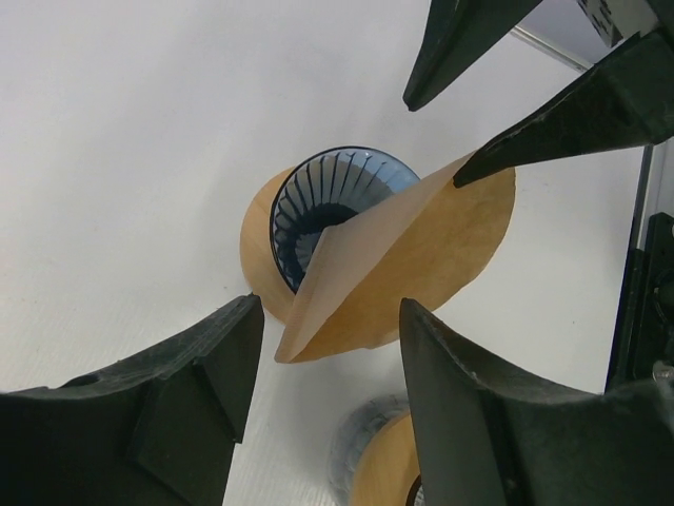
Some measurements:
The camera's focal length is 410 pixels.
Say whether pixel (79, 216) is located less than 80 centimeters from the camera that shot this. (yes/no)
yes
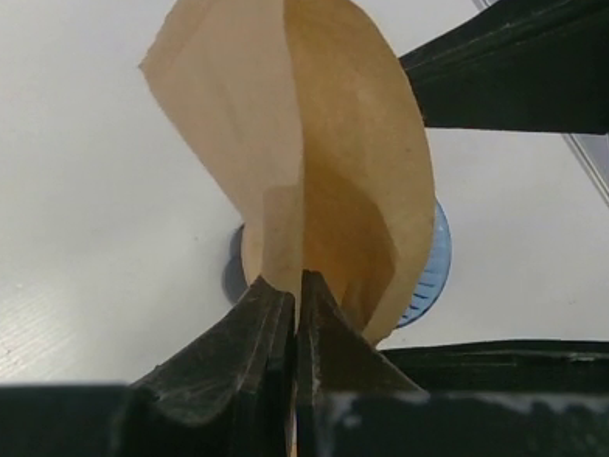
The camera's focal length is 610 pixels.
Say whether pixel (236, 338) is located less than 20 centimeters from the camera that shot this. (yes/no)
yes
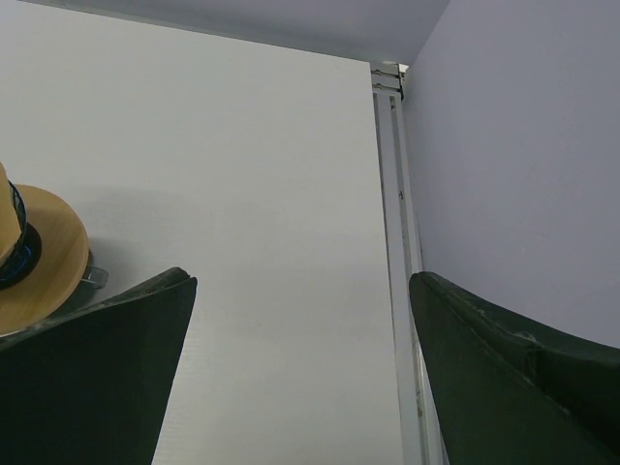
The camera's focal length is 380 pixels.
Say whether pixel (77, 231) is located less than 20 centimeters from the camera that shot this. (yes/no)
no
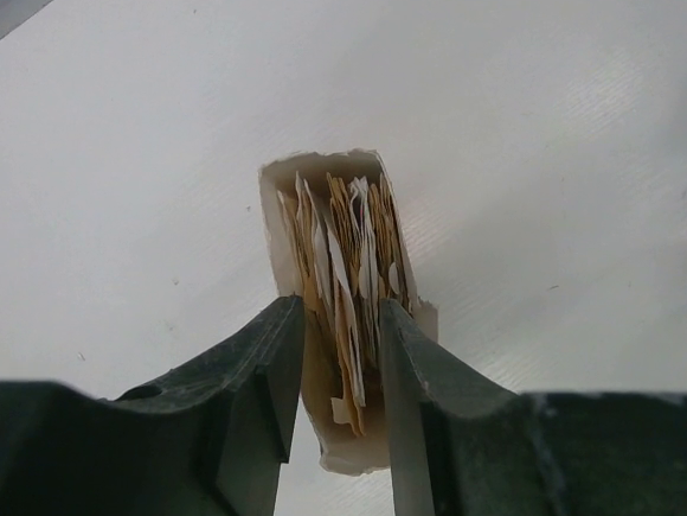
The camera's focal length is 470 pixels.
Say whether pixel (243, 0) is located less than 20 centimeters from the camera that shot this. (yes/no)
no
